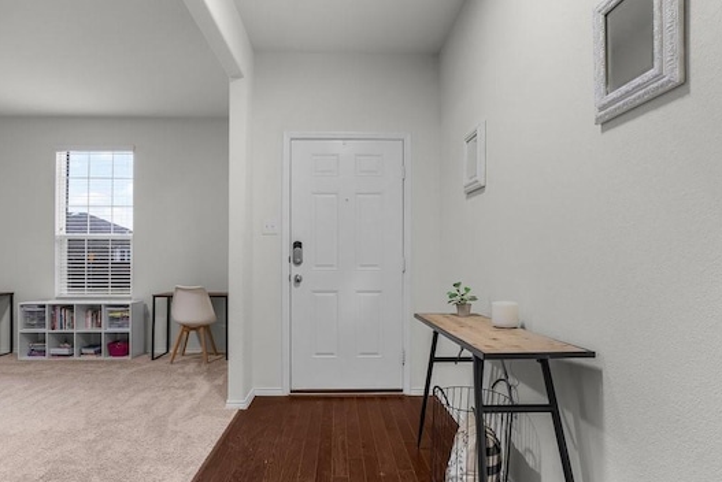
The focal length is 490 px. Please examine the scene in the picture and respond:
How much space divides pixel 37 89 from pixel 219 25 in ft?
10.2

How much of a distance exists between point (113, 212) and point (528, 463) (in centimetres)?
527

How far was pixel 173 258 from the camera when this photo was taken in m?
5.56

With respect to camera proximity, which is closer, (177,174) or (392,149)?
(392,149)

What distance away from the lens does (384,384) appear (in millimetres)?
3772

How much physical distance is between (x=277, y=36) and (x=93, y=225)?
11.6ft

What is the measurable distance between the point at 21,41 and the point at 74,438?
3043mm

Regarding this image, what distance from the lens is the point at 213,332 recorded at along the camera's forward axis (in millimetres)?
5514

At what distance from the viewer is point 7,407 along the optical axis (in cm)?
335

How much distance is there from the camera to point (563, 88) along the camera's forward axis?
1769mm

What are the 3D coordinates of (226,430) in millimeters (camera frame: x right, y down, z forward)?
(-827, 1167, 2907)

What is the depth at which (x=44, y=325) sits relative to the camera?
5.18 m

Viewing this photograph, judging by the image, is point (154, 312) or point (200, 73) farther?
point (154, 312)

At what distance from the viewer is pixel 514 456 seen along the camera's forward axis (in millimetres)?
2186

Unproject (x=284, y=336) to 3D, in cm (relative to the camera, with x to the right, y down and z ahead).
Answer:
(-59, 74, 370)

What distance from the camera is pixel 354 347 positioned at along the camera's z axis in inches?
148

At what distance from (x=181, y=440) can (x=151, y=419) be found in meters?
0.50

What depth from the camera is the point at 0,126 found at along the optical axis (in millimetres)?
5521

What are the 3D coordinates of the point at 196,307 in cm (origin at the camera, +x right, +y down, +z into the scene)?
(-167, 67, 483)

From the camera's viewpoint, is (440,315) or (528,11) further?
(440,315)

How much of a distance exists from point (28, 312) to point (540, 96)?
558 centimetres

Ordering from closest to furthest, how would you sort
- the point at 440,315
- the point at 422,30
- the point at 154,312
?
1. the point at 440,315
2. the point at 422,30
3. the point at 154,312

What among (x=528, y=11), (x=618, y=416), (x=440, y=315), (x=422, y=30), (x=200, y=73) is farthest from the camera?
(x=200, y=73)
